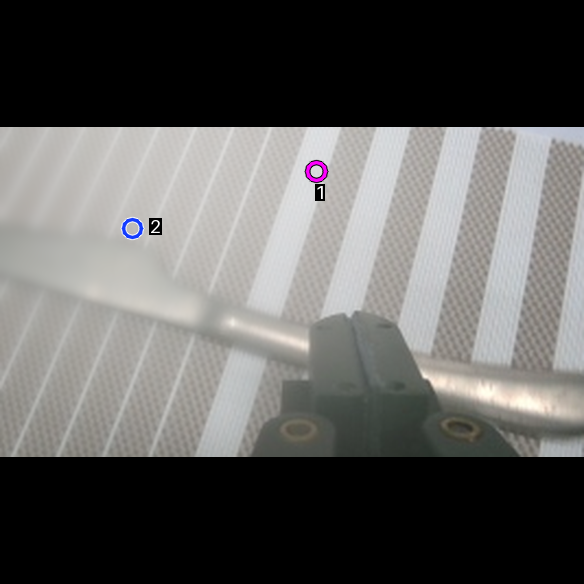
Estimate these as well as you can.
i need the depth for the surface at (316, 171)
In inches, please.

6.3

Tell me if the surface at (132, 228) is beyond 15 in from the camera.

Nope.

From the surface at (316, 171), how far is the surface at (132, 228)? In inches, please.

2.4

